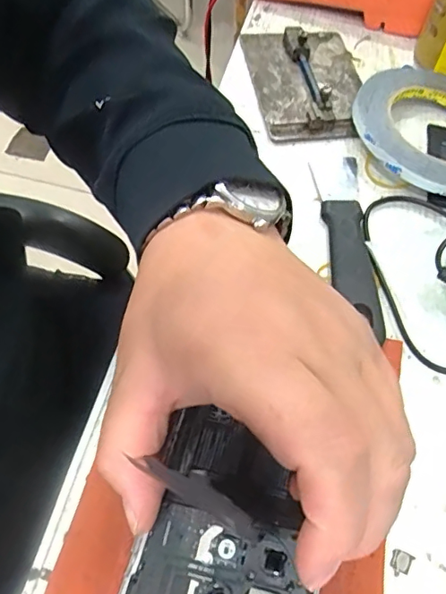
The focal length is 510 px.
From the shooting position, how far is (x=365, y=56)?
0.443 m

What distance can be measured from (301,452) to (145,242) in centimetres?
12.0

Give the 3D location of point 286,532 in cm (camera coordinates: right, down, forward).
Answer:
(2.4, 8.9, 18.4)

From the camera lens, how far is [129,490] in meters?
0.189

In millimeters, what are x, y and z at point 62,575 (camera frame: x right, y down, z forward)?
(-72, 126, 227)

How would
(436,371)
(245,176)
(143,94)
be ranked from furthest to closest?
(436,371) > (143,94) > (245,176)

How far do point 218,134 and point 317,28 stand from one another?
286 mm

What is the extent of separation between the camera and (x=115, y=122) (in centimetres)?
25.3

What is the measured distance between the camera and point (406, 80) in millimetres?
393

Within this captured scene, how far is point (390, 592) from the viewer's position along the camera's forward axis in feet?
0.738

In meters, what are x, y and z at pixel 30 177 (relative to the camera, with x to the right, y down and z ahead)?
(-0.172, -0.107, 0.475)

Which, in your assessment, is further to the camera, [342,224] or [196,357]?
[342,224]

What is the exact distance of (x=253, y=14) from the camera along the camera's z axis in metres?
0.462

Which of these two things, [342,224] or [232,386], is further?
[342,224]

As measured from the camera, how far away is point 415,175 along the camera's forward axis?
0.340 meters

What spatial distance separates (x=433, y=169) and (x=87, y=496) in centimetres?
29.6

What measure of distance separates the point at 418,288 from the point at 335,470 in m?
0.202

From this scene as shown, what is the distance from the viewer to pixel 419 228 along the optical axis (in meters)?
0.342

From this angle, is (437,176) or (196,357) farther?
(437,176)

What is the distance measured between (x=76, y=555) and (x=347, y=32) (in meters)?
0.457

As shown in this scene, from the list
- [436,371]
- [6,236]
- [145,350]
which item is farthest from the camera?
[6,236]

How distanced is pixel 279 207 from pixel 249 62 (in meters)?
0.250

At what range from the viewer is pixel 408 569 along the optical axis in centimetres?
23.0
